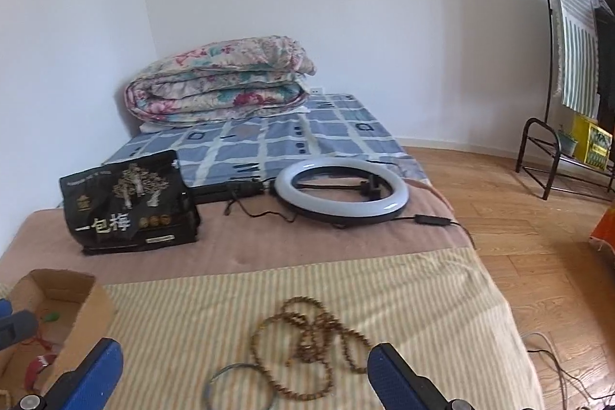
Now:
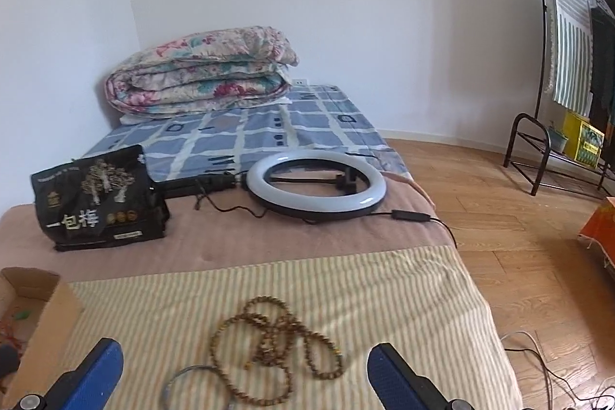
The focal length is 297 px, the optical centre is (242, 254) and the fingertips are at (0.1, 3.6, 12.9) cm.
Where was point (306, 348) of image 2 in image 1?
[343, 345]
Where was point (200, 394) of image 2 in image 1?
[243, 392]
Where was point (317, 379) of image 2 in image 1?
[355, 374]
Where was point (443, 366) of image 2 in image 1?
[470, 360]
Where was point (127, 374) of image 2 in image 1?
[165, 373]
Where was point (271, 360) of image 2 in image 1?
[311, 356]
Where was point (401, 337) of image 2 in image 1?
[430, 333]
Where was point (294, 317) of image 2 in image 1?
[331, 315]
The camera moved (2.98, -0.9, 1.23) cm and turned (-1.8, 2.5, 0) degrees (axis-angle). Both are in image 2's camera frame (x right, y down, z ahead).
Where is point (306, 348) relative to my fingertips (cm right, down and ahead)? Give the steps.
In image 1: (343, 345)
Lens distortion: too large to triangulate
Depth ≈ 28.5 cm
Right of the camera ≈ 6.4 cm
Down from the camera ≈ 9.5 cm
Offset = (right, down, depth) - fingertips = (6.4, 9.5, 28.5) - (0.1, 3.6, 12.9) = (6.3, 5.9, 15.6) cm
Between the fingers? no
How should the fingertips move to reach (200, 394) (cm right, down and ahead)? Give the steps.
In image 1: (243, 392)
Lens distortion: too large to triangulate
Depth ≈ 26.8 cm
Right of the camera ≈ -4.1 cm
Down from the camera ≈ 13.8 cm
Offset = (right, down, depth) - fingertips = (-4.1, 13.8, 26.8) - (0.1, 3.6, 12.9) = (-4.2, 10.2, 13.9) cm
Between the fingers? no
